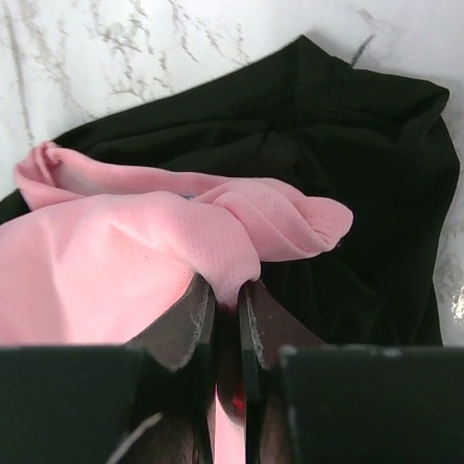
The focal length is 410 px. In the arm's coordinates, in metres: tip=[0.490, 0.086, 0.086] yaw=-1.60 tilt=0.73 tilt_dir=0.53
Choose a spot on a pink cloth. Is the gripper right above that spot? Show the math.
Pink cloth: pixel (113, 242)
Going straight down, the gripper lands at: (290, 221)
Offset right in the image ≈ -0.057 m
Offset up in the image ≈ 0.001 m
Image right, in the arm's axes = (cos(yaw), sin(yaw)) = (cos(-1.60), sin(-1.60)) = (-0.029, -1.000)
Image up, in the arm's axes = (-sin(yaw), cos(yaw)) = (1.000, -0.029)
Move = offset right × image right + offset up × image up = -0.057 × (-0.029, -1.000) + 0.001 × (1.000, -0.029) = (0.003, 0.057) m
Goal = tip + move = (0.490, 0.086) + (0.003, 0.057) = (0.493, 0.143) m
Length of the move = √(0.003² + 0.057²) = 0.057 m
Lined up (within 0.02 m)? 0.057 ≥ 0.02, so no
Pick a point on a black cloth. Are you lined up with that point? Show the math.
Black cloth: pixel (358, 138)
Going straight down, the gripper lands at: (290, 221)
Offset right in the image ≈ 0.034 m
Offset up in the image ≈ 0.045 m
Image right, in the arm's axes = (cos(yaw), sin(yaw)) = (cos(-1.60), sin(-1.60)) = (-0.029, -1.000)
Image up, in the arm's axes = (-sin(yaw), cos(yaw)) = (1.000, -0.029)
Move = offset right × image right + offset up × image up = 0.034 × (-0.029, -1.000) + 0.045 × (1.000, -0.029) = (0.044, -0.035) m
Goal = tip + move = (0.490, 0.086) + (0.044, -0.035) = (0.534, 0.051) m
Length of the move = √(0.044² + (-0.035)²) = 0.056 m
Lined up (within 0.02 m)? 0.056 ≥ 0.02, so no
